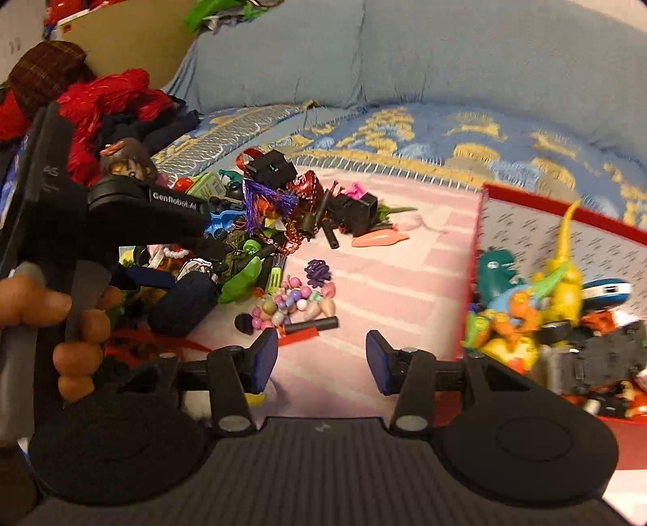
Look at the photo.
- I want to know how far the red box @ (566, 211) is from the camera. (in millimeters) Leave out the unit.
= 192
- Which would the camera see as farther away: the blue sofa cushion @ (485, 53) or pixel (353, 86)?
= pixel (353, 86)
- Quick sanity check: the yellow dinosaur @ (566, 259) more than 400 millimetres out from the camera? Answer yes or no.
= no
- Pixel (176, 167): less than 300 millimetres from camera? Answer yes or no.
= no
- How far off is pixel (210, 162) from whoever took this picture in millimeters? Leave out the unit.
= 635
